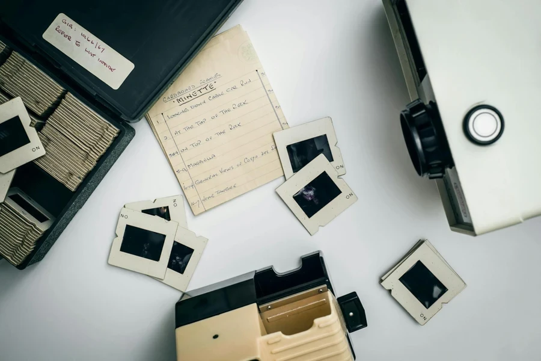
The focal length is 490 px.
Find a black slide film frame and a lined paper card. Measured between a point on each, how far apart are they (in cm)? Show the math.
Black slide film frame: pixel (423, 284), depth ~ 42.0 cm
Lined paper card: pixel (220, 123), depth ~ 41.9 cm
Difference across the image ~ 22.3 cm
Depth difference = 42.0 - 41.9 = 0.1 cm
Distance = sqrt(difference across the image**2 + depth difference**2) = sqrt(22.3**2 + 0.1**2) = 22.3 cm
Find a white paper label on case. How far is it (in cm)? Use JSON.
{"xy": [88, 51], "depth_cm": 38.1}
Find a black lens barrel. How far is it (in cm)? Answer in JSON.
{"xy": [425, 139], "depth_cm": 33.0}
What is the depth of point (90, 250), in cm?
42.9
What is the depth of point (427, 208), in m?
0.420
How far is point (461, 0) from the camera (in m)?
0.322
